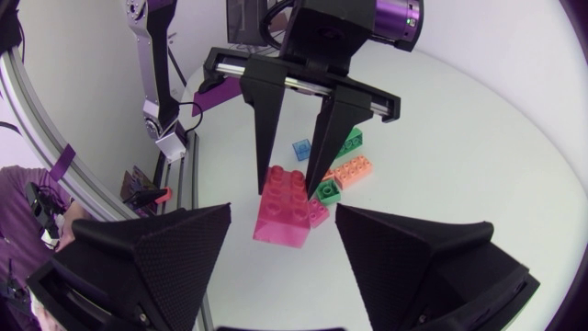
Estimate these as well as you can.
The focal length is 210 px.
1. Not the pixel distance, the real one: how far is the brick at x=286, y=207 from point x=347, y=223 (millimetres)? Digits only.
42
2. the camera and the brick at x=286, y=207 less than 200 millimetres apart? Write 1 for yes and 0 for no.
1
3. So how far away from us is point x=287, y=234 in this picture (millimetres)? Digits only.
115
